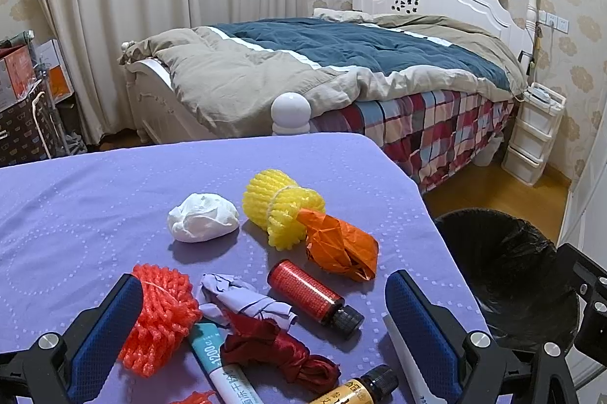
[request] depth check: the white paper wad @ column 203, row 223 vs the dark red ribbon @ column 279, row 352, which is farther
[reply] The white paper wad.
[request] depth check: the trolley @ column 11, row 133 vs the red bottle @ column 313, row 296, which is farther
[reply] The trolley.
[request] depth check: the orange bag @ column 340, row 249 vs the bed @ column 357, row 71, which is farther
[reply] The bed.
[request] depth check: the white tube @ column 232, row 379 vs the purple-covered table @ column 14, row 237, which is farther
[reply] The purple-covered table.
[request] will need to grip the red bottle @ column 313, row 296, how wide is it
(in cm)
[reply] 2.3 cm.
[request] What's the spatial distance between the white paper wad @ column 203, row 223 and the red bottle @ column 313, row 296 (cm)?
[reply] 10.4 cm.
